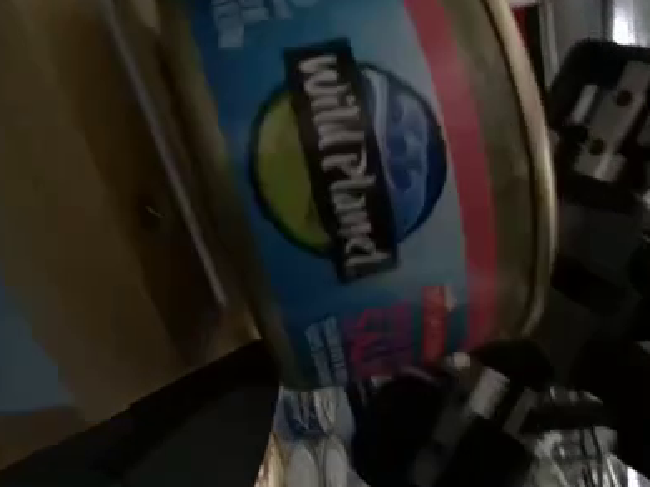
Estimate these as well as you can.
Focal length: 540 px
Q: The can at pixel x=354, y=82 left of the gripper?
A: Yes
